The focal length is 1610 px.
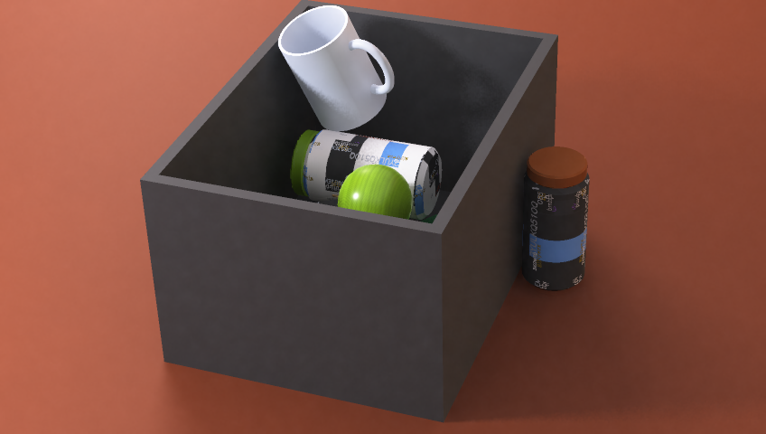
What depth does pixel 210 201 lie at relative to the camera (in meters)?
1.508

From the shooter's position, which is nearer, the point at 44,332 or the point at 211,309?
the point at 211,309

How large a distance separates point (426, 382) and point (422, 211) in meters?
0.259

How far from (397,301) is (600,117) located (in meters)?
0.629

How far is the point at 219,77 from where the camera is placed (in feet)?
7.038

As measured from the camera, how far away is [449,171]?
73.84 inches

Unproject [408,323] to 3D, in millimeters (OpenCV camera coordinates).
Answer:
(24, 99, 1504)

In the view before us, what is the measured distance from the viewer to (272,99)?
1767 millimetres

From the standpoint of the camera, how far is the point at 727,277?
1740mm

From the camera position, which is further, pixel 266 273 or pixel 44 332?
pixel 44 332

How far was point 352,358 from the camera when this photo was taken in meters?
1.553

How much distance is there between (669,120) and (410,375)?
64.3 centimetres

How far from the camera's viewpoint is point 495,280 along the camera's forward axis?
5.451 feet

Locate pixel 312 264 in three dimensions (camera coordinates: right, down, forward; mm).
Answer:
(-65, 44, 1506)

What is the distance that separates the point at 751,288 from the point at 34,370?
0.756 meters

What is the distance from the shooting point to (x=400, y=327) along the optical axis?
151.0cm

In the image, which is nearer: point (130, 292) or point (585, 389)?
point (585, 389)
